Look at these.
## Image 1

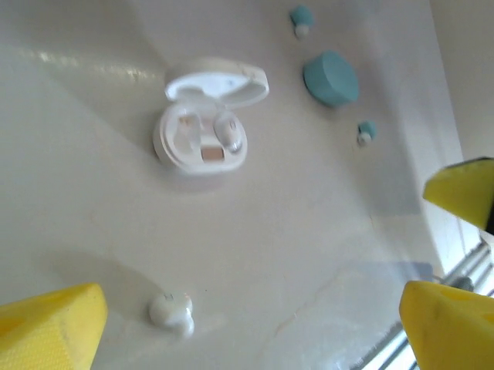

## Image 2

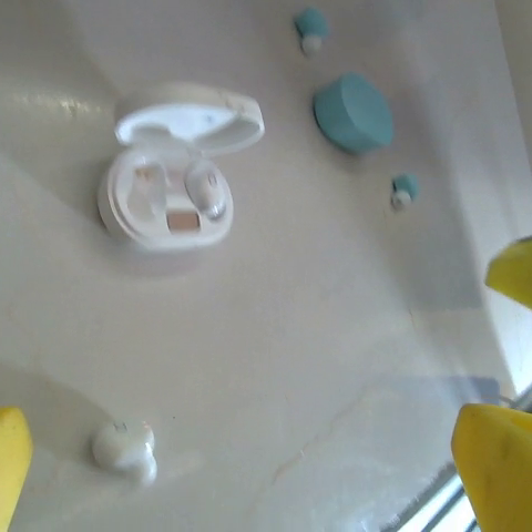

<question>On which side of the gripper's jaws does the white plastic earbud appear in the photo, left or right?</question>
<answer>Left.</answer>
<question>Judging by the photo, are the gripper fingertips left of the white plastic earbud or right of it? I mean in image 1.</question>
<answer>Right.</answer>
